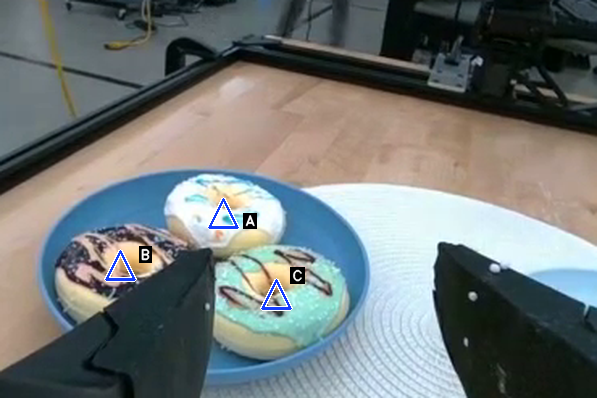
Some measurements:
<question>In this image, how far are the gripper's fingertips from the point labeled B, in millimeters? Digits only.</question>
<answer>221</answer>
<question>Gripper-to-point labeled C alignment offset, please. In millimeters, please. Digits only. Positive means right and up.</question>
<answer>-8, -110</answer>
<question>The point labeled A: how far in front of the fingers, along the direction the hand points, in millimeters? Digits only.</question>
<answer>220</answer>
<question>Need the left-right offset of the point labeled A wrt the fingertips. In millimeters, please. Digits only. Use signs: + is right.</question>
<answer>-43</answer>
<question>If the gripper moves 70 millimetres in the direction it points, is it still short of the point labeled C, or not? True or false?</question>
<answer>True.</answer>
